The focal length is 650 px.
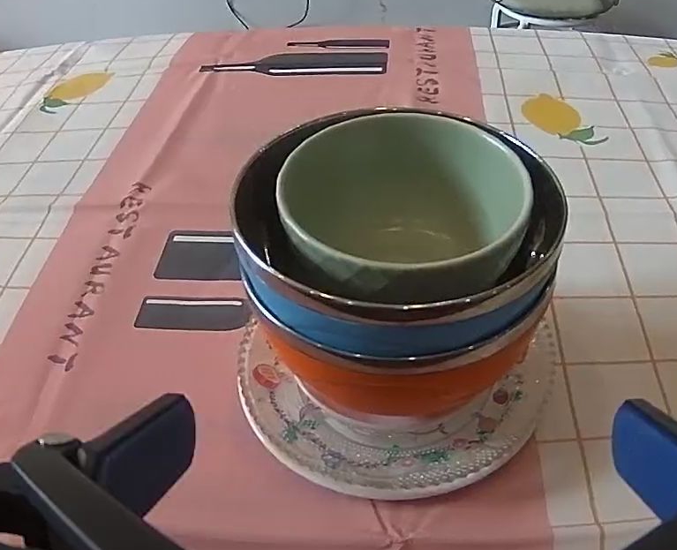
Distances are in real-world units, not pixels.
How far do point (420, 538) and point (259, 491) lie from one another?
71 mm

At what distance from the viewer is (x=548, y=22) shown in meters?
1.215

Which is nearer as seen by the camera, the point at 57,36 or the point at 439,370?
the point at 439,370

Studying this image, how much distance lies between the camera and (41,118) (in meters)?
0.538

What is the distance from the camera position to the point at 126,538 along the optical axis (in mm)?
69

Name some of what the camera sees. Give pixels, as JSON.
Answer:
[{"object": "glass plate", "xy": [400, 444]}]

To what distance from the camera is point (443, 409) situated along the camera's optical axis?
0.241 metres

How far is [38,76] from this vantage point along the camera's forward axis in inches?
23.94

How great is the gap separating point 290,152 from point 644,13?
1500mm

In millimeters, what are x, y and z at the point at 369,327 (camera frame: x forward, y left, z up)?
(205, -9, -16)

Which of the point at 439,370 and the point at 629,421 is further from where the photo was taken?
the point at 439,370

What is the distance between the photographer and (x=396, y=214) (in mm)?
280

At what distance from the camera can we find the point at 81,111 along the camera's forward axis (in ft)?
1.766

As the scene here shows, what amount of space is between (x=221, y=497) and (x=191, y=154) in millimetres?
278

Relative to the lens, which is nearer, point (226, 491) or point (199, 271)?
point (226, 491)

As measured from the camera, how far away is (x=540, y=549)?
9.40 inches

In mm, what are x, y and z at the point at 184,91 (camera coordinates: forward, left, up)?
(548, 136, 157)

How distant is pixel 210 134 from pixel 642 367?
0.346m
